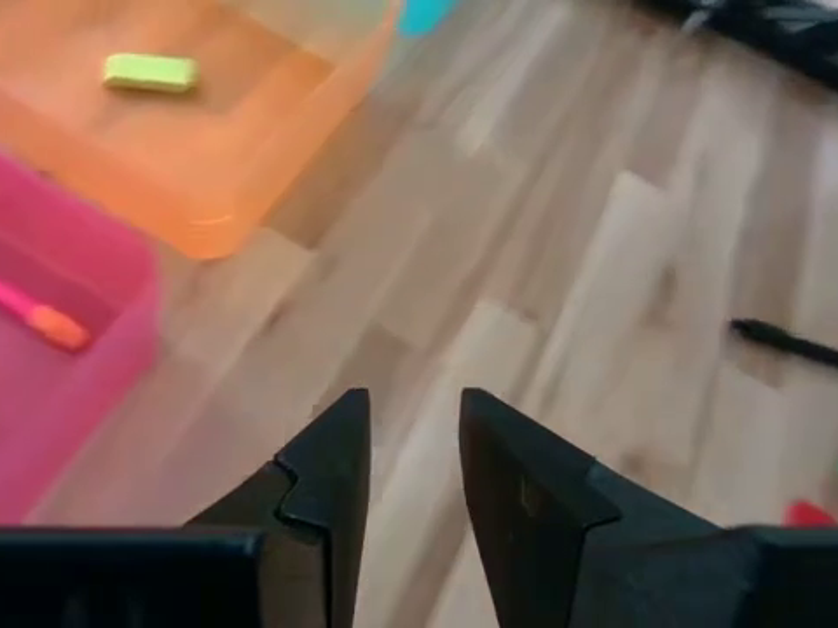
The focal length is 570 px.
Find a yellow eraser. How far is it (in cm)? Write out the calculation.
Location: (152, 72)
Endpoints: (106, 68), (196, 76)
Apparent span = √((196 − 106)² + (76 − 68)²) = 90 px
Actual span ≈ 5.0 cm
Depth = focal length × actual span ÷ apparent span = 570 × 5.0 ÷ 90 = 31.7 cm
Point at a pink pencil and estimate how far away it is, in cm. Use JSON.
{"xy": [51, 323], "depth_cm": 24.9}
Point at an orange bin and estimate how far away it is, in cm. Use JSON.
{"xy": [187, 159], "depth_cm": 31.1}
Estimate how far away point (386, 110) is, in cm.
35.5
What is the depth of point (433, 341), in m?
0.293
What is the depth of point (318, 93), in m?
0.287
